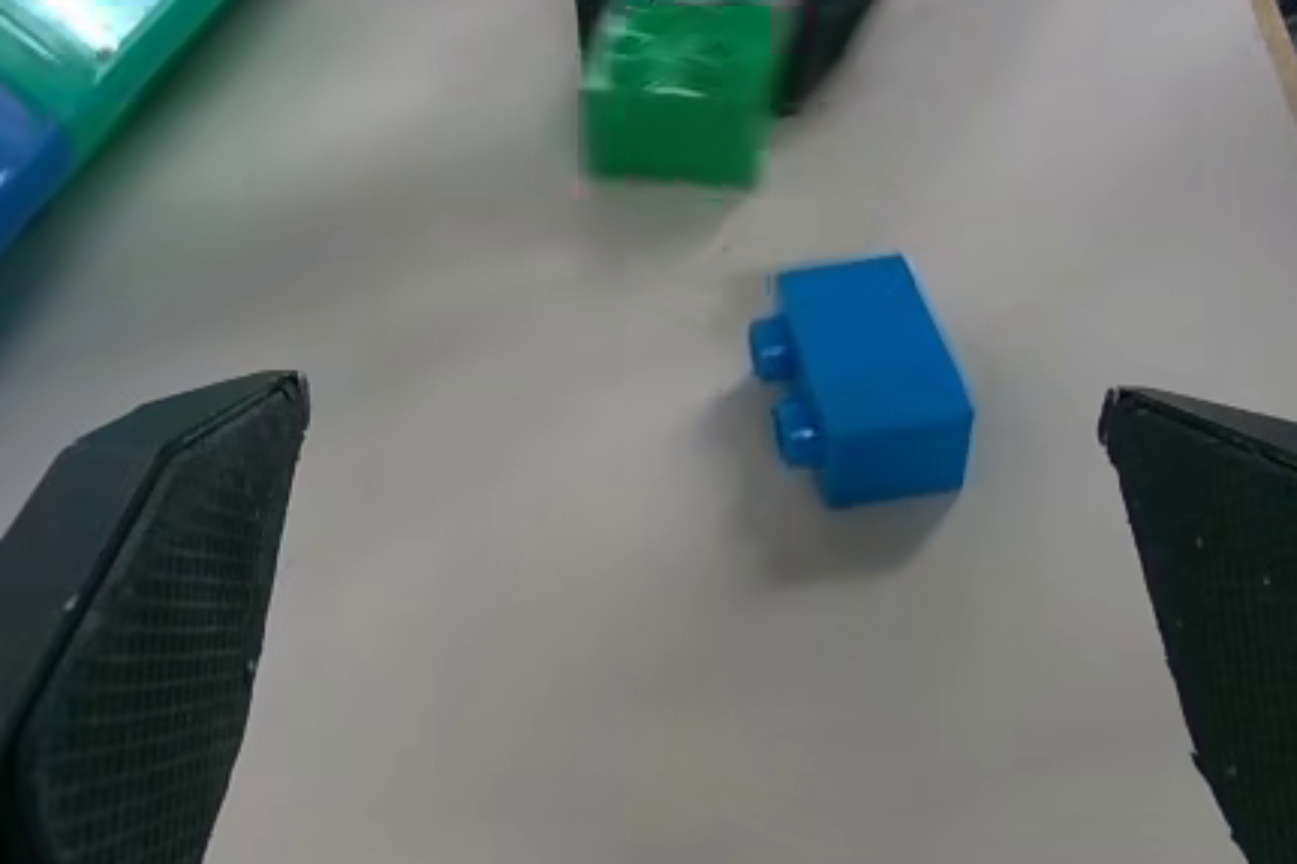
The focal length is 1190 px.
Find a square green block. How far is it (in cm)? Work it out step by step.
Location: (681, 70)
Opposite edges: (585, 81), (771, 93)
Size in the image = √((771 - 585)² + (93 - 81)²) = 186 px
Real size ≈ 3.2 cm
Depth = focal length × real size / size in the image = 1190 × 3.2 / 186 = 20.5 cm
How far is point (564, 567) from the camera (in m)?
0.157
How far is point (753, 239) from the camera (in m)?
0.202
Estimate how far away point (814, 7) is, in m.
0.219
